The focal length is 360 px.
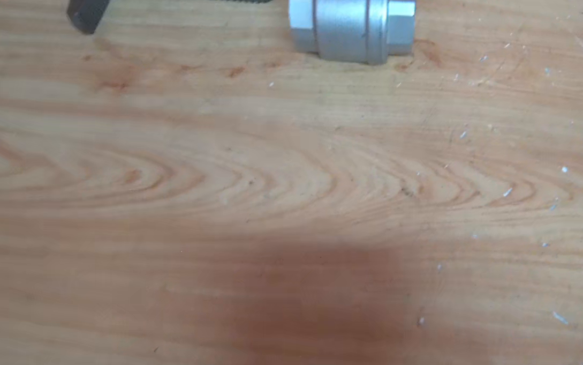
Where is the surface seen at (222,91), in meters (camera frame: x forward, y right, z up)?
(0.220, -0.037, 0.048)

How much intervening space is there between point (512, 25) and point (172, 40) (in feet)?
0.689

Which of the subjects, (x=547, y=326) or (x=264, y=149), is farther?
(x=264, y=149)

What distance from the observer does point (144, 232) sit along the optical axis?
0.190 meters

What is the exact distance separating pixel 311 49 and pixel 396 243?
11.3cm

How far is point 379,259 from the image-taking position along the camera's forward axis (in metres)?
0.162

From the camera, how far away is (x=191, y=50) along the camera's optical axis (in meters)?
0.237

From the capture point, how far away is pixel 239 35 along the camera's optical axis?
0.777ft

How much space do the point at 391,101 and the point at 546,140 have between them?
85mm

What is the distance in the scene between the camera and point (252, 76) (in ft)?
0.726

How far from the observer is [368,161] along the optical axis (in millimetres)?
185

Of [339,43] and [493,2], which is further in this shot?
[493,2]

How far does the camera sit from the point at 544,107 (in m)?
0.179

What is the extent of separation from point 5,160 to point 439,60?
0.802ft

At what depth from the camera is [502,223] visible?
157 millimetres

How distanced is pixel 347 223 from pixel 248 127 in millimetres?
76

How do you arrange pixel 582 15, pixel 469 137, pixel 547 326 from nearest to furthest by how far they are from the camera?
pixel 547 326 → pixel 469 137 → pixel 582 15

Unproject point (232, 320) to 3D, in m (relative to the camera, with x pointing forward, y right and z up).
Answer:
(0.164, -0.025, -0.057)

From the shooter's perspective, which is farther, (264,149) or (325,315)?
(264,149)

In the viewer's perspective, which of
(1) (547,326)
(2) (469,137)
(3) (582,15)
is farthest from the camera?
(3) (582,15)

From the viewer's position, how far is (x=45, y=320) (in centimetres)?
18.0

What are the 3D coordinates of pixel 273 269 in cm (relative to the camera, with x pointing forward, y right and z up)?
(17.0, -0.7, -3.8)

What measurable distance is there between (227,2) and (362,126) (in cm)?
12.5
